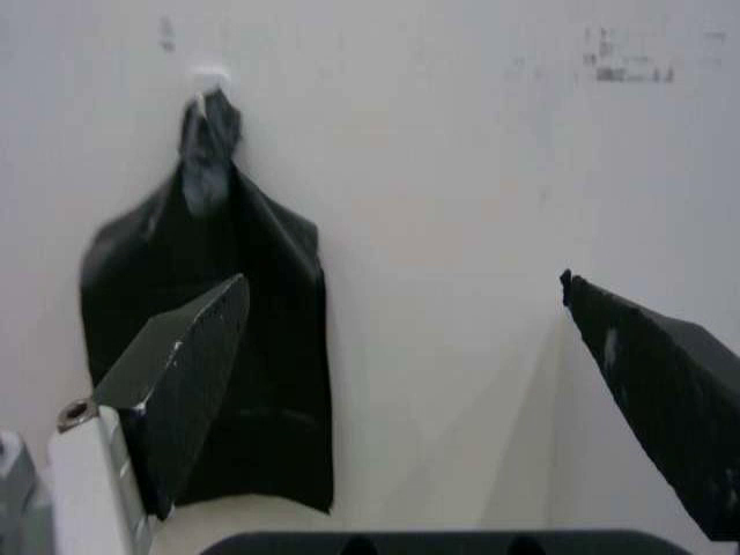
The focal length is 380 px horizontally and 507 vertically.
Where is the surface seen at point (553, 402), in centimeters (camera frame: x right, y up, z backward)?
(28.3, -13.8, -56.4)

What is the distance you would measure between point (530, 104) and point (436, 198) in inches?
6.07

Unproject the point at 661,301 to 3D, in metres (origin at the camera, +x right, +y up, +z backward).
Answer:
(0.438, -0.022, -0.550)

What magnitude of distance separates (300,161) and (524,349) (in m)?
0.376

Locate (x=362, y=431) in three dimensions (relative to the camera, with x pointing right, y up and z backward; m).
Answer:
(-0.005, -0.167, -0.555)

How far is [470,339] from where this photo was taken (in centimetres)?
54.2

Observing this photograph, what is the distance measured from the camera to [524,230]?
522 mm

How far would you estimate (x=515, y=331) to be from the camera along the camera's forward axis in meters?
0.544

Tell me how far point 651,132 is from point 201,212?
604 mm

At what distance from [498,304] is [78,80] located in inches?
23.17

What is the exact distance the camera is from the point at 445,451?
0.568 m

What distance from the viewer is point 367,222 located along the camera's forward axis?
0.507 meters

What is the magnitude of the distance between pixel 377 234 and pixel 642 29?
0.404 meters

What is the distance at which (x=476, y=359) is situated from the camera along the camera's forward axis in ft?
1.796

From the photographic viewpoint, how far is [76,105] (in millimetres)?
463

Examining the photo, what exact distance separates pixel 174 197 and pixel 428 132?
1.071ft

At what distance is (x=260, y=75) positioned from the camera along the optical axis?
470mm

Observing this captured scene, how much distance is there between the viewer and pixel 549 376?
558 millimetres
